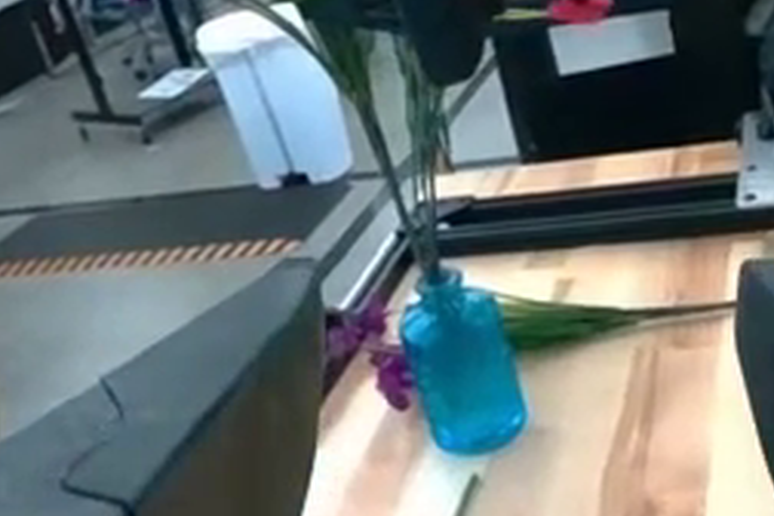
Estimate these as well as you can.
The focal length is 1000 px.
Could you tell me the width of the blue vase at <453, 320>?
roughly 6.0 centimetres
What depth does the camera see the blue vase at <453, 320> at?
roughly 59.4 centimetres
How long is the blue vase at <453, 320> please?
roughly 11.1 centimetres
